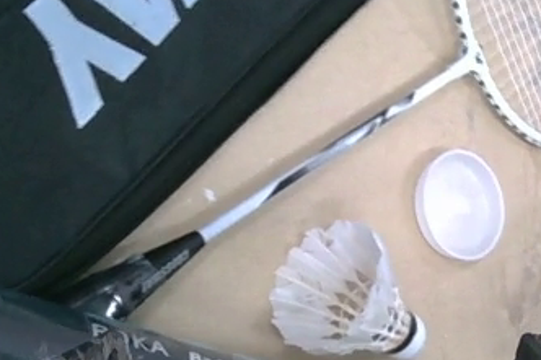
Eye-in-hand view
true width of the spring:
Not in this picture.
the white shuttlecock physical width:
6.3 cm.
